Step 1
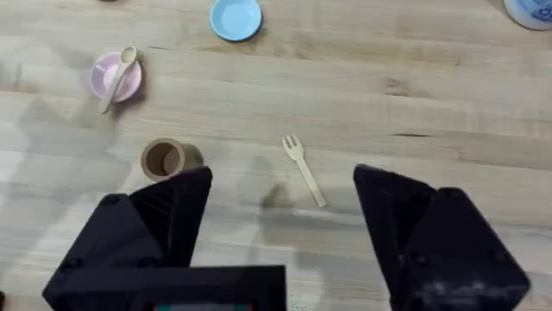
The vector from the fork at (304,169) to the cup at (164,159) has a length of 195 mm.
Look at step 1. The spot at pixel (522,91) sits 461 mm from the camera.
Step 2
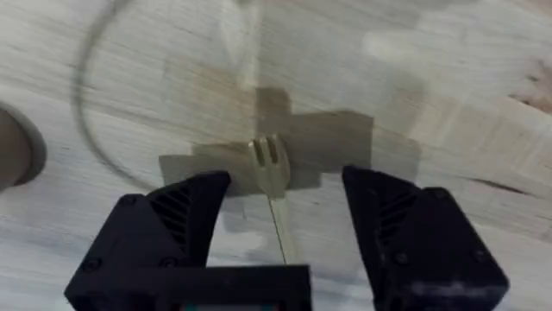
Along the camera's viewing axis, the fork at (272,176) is 204 mm out.
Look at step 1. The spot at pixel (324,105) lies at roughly 466 mm from the camera.
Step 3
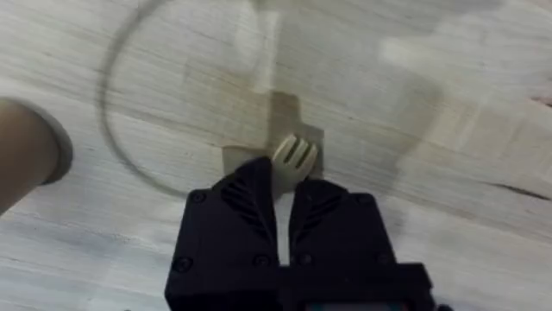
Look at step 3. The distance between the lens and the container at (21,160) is 164 mm.
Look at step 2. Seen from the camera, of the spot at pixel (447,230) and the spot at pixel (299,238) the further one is the spot at pixel (299,238).
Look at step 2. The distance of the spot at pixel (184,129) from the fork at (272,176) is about 62 mm.
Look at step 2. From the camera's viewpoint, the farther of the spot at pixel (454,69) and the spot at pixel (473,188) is the spot at pixel (473,188).
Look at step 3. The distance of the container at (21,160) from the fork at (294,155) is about 150 mm.
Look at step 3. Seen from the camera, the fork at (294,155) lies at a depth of 203 mm.
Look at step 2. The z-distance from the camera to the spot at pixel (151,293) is 114 mm.
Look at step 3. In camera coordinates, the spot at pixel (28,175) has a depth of 170 mm.
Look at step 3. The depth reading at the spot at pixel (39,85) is 176 mm.
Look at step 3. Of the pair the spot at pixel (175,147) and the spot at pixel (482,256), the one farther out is the spot at pixel (482,256).
